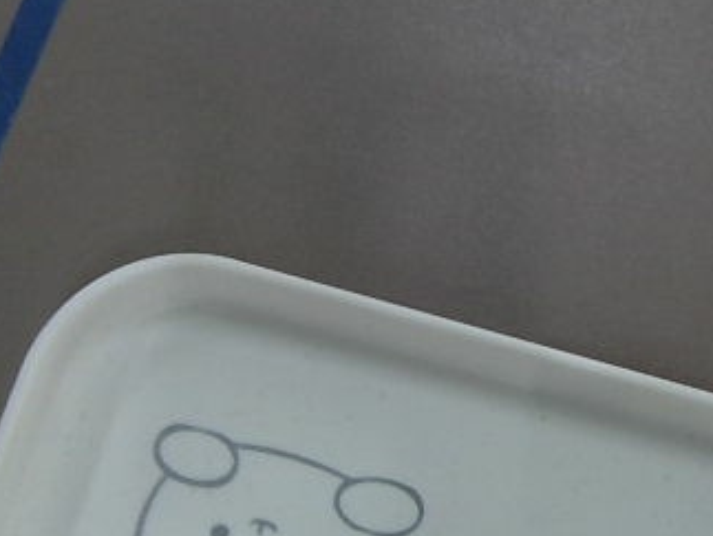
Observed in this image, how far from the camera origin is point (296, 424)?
0.23 metres

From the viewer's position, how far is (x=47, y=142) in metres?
0.25

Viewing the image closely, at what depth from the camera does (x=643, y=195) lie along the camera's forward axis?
248 millimetres

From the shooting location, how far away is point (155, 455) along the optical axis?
230 mm

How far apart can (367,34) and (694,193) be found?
92 millimetres

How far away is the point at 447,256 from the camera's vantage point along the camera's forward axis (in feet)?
0.80

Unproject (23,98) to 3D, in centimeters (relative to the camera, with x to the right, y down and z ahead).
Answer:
(-8.1, -4.2, 25.5)

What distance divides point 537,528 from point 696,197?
0.09 m

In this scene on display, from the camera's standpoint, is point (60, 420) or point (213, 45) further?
point (213, 45)

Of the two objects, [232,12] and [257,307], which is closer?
[257,307]

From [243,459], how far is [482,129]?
0.323ft

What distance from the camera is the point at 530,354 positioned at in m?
0.23

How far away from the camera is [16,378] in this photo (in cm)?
22.9

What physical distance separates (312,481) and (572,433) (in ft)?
0.20

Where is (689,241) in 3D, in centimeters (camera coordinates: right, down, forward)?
(8.2, -0.6, 24.6)

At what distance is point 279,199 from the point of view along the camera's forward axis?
0.816 ft

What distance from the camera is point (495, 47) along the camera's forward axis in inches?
10.18

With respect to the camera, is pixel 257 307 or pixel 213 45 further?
pixel 213 45

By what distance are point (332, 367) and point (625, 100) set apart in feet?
0.33

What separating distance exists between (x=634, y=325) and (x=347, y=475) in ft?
0.25

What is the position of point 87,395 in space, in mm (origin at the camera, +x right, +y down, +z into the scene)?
(-59, 28, 232)
